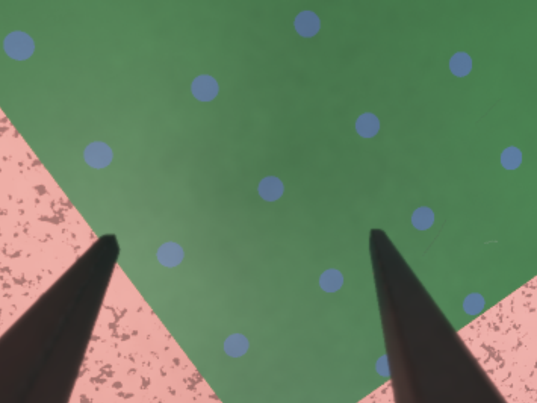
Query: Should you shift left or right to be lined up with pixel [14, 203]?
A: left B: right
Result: A: left
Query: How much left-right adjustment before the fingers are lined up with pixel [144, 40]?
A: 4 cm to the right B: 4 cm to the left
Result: B: 4 cm to the left
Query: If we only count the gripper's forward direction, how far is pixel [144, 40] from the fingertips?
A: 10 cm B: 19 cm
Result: A: 10 cm
